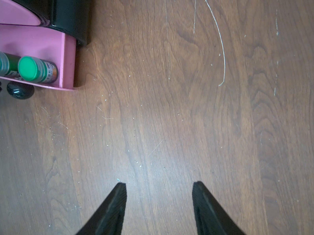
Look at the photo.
> From the spot at pixel x=104, y=99, how far is the drawer at x=67, y=61?
approximately 7.2cm
> How far away from the viewer does the drawer at x=67, y=61 sit?
approximately 20.2cm
> which is deeper the spot at pixel x=114, y=165 or the spot at pixel x=205, y=39
the spot at pixel x=114, y=165
